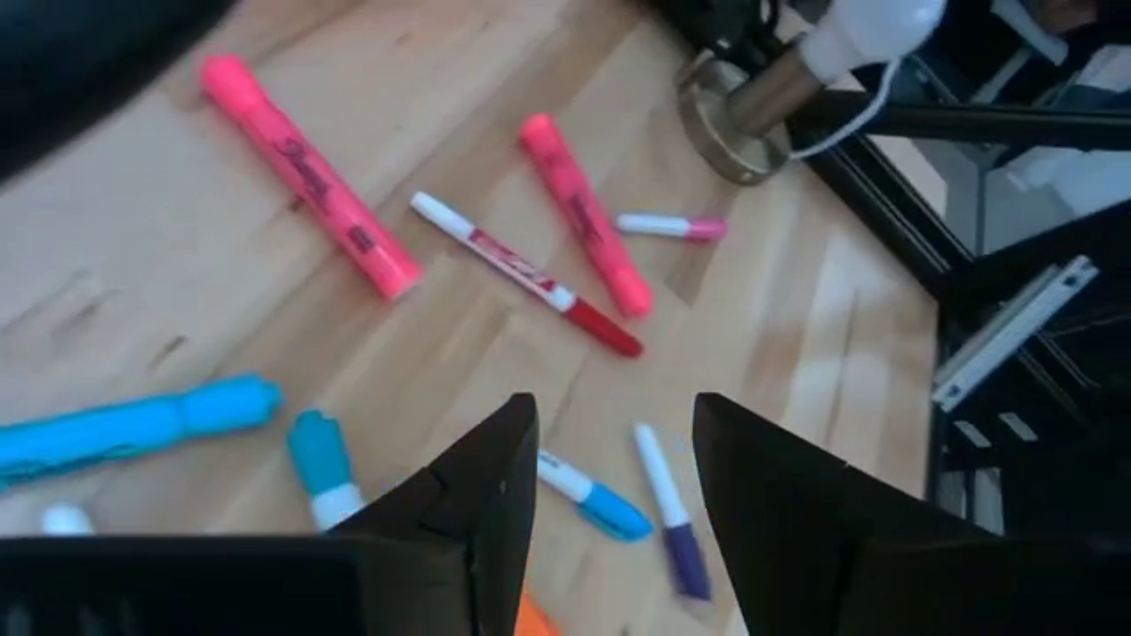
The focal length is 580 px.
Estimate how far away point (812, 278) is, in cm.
42.2
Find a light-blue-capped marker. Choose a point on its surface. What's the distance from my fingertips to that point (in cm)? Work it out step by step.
Where the fingertips would meet: at (622, 424), depth ≈ 11.0 cm
Light-blue-capped marker: at (53, 444), depth ≈ 16.3 cm
Ahead = object depth - fingertip depth = 16.3 - 11.0 = 5.3 cm
Right of the fingertips ≈ -15.8 cm
Down from the fingertips ≈ 1.6 cm
Straight-line distance = √(ahead² + right² + down²) = √(5.3² + (-15.8)² + 1.6²) = 16.7 cm
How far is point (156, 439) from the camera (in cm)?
17.8
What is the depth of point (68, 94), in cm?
20.8
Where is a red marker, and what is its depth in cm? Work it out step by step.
Location: (578, 311)
Edge pixels: (416, 196), (638, 353)
Size in pixels = √((638 - 416)² + (353 - 196)²) = 272 px
Actual size ≈ 13.5 cm
Distance = focal length · actual size / size in pixels = 580 · 13.5 / 272 = 28.8 cm
